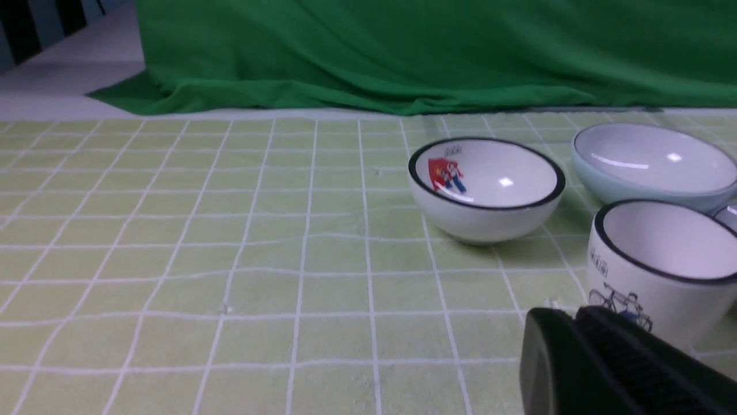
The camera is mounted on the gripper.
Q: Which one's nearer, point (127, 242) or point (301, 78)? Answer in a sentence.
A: Point (127, 242) and point (301, 78) differ in depth, and the closer of them is point (127, 242).
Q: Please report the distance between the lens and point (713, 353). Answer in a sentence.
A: Point (713, 353) appears at a camera distance of 30.5 cm.
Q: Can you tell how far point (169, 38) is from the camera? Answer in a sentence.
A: The range from the camera to point (169, 38) is 59.3 cm.
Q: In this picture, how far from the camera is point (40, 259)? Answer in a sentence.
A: The estimated depth of point (40, 259) from the camera is 37.3 cm.
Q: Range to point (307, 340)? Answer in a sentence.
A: Measured from the camera, point (307, 340) is 31.2 cm away.
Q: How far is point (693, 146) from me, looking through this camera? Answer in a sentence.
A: By my estimate, point (693, 146) is 44.1 cm from the camera.
